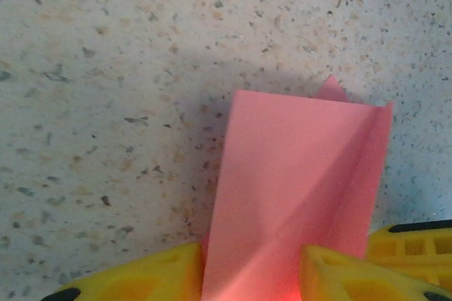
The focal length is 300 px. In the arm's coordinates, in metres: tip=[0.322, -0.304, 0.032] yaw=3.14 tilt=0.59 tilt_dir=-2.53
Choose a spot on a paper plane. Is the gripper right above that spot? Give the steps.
Paper plane: at (300, 173)
Spot straight below the gripper: (234, 245)
Gap right in the image ≈ 0.028 m
Gap up in the image ≈ 0.022 m
Image right, in the arm's axes = (cos(yaw), sin(yaw)) = (cos(3.14), sin(3.14)) = (-1.000, 0.002)
Image up, in the arm's axes = (-sin(yaw), cos(yaw)) = (-0.002, -1.000)
Move = gap right * image right + gap up * image up = 0.028 * (-1.000, 0.002) + 0.022 * (-0.002, -1.000) = (-0.028, -0.022) m
New position = tip + move = (0.322, -0.304) + (-0.028, -0.022) = (0.294, -0.326) m
Distance to move = sqrt((-0.028)^2 + (-0.022)^2) = 0.036 m
Lined up (within 0.02 m)? 0.036 >= 0.02, so no
